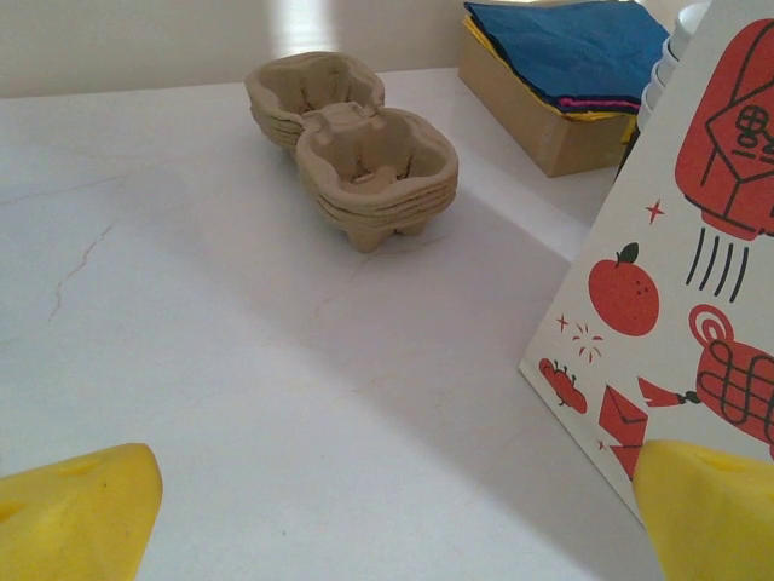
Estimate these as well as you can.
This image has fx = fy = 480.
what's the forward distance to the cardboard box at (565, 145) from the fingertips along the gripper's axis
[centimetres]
35.7 centimetres
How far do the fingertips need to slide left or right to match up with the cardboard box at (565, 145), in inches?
Right 5.9 inches
